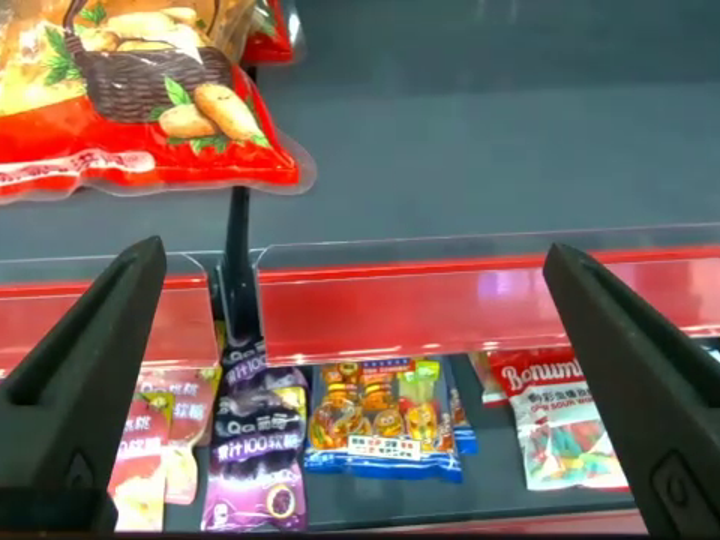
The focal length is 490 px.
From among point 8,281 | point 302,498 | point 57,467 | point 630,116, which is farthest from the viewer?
point 302,498

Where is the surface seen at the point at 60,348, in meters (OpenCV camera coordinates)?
(-0.054, 0.014, 0.083)

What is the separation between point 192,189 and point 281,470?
39.0 cm

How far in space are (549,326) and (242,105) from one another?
6.56 inches

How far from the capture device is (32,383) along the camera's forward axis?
0.076m

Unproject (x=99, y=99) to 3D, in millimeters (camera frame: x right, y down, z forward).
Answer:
(-116, -76, 210)

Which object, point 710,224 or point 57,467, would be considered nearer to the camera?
point 57,467

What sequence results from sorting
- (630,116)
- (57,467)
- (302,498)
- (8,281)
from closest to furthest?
(57,467)
(8,281)
(630,116)
(302,498)

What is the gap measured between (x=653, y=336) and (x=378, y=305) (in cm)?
11.8

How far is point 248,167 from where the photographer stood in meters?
0.221

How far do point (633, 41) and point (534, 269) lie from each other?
22.2 centimetres

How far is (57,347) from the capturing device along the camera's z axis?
83 mm

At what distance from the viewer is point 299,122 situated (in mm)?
266

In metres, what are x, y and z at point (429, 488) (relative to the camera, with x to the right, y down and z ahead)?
(0.074, 0.235, 0.532)

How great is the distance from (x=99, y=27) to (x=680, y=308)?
0.916ft

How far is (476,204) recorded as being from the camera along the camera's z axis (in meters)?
0.225

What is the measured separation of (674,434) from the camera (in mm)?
83

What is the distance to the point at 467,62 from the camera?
12.22 inches

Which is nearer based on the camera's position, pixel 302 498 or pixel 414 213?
pixel 414 213

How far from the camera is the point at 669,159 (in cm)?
25.0

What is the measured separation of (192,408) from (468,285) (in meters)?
0.439

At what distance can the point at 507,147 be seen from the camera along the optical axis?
25.4 centimetres

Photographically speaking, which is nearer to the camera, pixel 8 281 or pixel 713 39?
pixel 8 281
